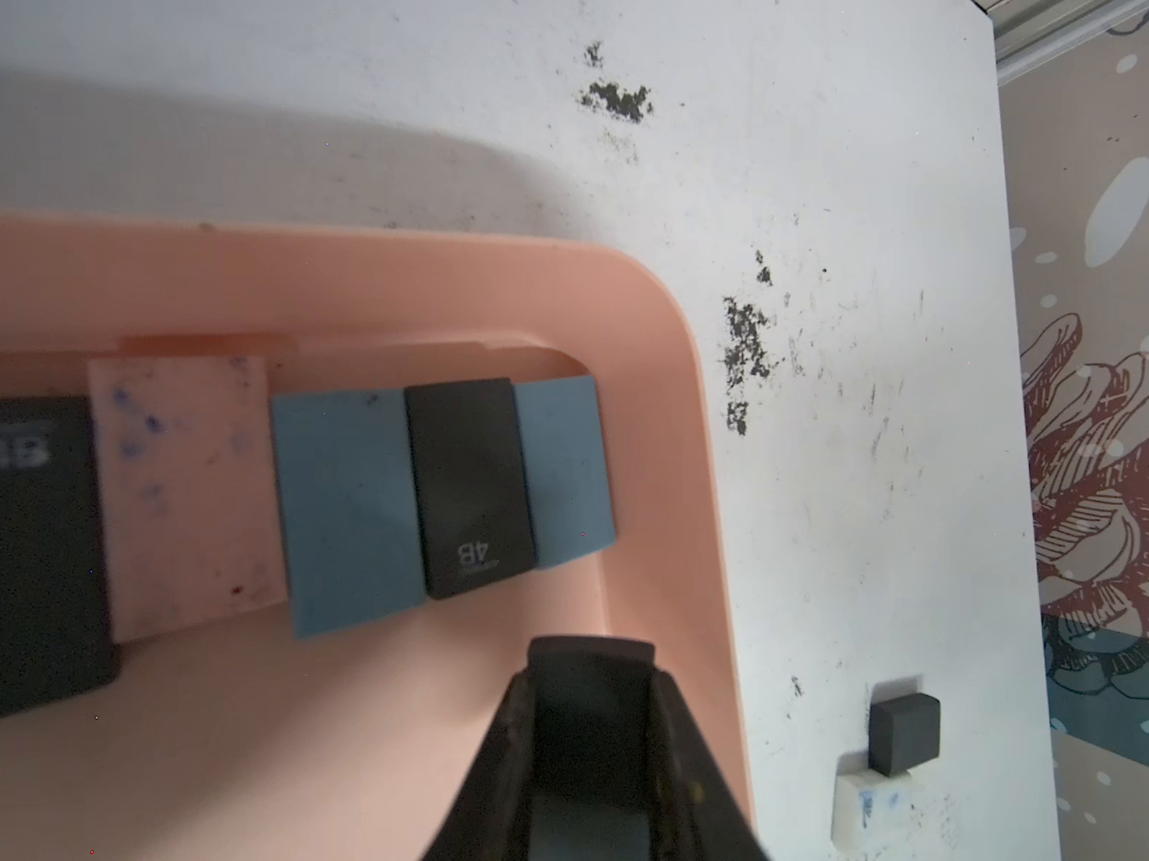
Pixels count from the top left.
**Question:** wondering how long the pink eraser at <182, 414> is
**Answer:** 4.4 centimeters

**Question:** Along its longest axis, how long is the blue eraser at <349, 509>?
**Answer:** 4.4 centimeters

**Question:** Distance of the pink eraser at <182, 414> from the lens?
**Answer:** 8.5 centimeters

